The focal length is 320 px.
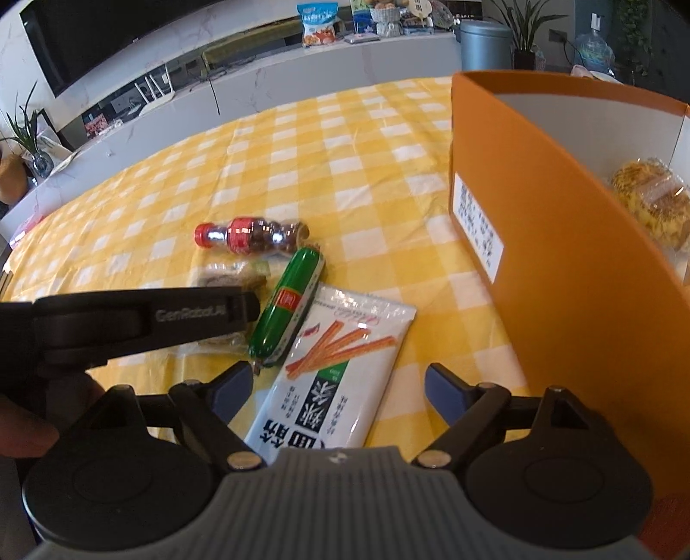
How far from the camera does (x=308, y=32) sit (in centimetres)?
117.7

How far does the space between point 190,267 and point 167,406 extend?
19.6 centimetres

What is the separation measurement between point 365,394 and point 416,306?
0.065 meters

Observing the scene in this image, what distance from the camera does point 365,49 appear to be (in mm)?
1127

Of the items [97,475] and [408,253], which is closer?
[97,475]

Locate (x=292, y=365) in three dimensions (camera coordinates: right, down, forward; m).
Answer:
(-0.026, 0.040, 0.173)

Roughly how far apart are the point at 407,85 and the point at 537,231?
424mm

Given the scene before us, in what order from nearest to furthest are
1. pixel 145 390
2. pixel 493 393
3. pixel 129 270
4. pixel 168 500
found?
pixel 168 500
pixel 493 393
pixel 145 390
pixel 129 270

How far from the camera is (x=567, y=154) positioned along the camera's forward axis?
8.0cm

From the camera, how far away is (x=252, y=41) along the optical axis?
1.210m

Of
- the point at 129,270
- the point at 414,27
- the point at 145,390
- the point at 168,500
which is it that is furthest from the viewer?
the point at 414,27

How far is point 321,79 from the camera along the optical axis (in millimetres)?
1220

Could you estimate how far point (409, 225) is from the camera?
0.234 meters

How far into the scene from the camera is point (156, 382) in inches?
7.51

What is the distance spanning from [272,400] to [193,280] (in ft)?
0.428

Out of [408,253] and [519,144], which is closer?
[519,144]

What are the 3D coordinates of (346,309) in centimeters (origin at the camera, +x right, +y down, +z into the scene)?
(0.4, 1.1, 18.9)

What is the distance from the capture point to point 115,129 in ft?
3.924

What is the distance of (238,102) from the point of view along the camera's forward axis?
123.1cm

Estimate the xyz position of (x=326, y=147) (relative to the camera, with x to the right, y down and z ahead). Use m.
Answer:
(-0.014, -0.157, 0.328)

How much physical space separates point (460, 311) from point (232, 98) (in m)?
1.457

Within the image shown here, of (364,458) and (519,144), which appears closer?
(364,458)

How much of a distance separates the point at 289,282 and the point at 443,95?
1.208ft
